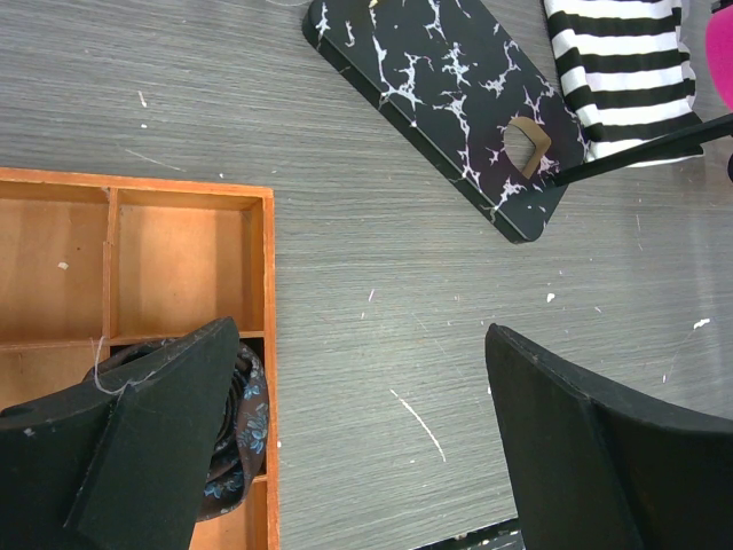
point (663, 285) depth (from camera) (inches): 19
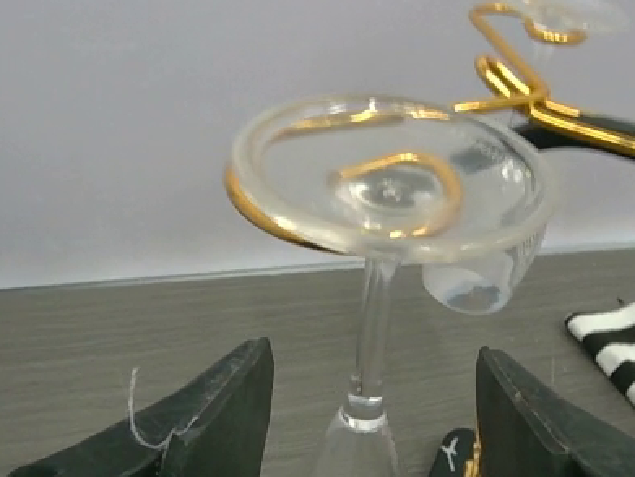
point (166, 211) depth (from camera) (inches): 21
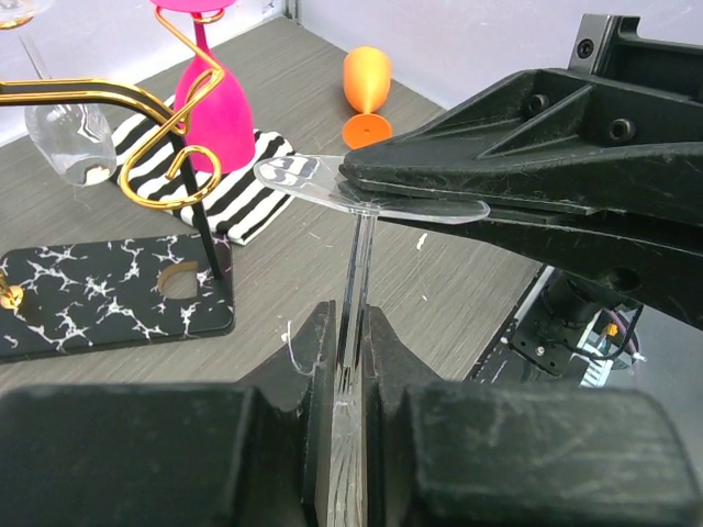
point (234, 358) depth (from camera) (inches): 19
